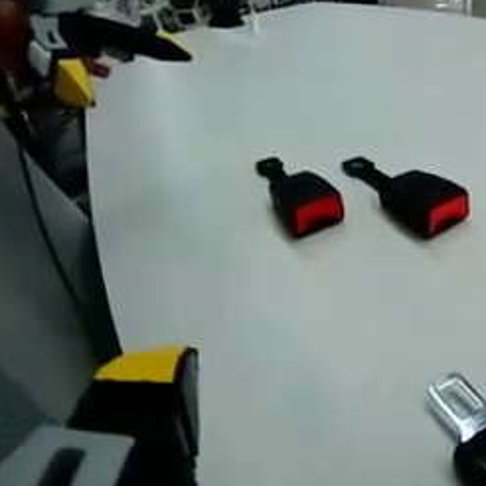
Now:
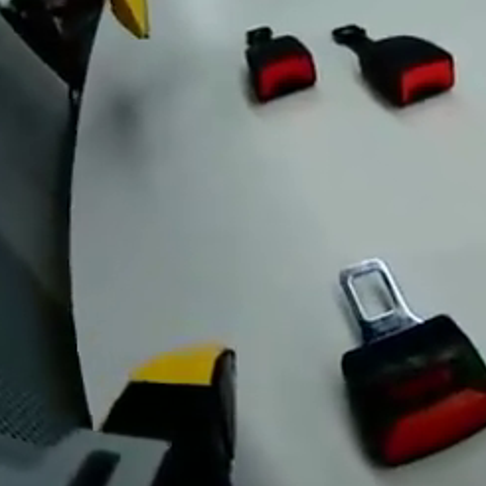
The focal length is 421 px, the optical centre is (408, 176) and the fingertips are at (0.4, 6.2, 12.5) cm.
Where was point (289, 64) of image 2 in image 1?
[320, 203]
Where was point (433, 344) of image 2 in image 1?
out of view
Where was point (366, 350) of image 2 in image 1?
[470, 442]
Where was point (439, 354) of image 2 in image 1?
out of view
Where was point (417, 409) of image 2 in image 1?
out of view
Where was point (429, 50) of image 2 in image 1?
[444, 185]
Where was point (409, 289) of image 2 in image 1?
[480, 391]
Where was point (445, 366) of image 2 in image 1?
out of view
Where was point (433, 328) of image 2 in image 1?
out of view
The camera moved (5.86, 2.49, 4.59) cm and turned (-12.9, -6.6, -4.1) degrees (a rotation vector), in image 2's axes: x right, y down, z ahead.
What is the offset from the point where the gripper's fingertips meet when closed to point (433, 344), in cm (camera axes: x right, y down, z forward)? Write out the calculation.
In image 1: out of view, so can't triangulate
Depth by eye ≈ 13.8 cm
Right of the camera ≈ 0.9 cm
Down from the camera ≈ 5.9 cm
From the fingertips = (right, down, depth) − fingertips = (0.9, 5.9, 13.8) − (0.4, 6.2, 12.5) = (0.5, -0.3, 1.3) cm
Would the fingertips close on that exact spot? maybe
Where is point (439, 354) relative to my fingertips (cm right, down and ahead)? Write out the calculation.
In image 1: out of view, so can't triangulate
Depth by eye ≈ 13.5 cm
Right of the camera ≈ 1.1 cm
Down from the camera ≈ 6.1 cm
From the fingertips = (right, down, depth) − fingertips = (1.1, 6.1, 13.5) − (0.4, 6.2, 12.5) = (0.7, -0.1, 1.0) cm
Would the fingertips close on that exact spot? maybe
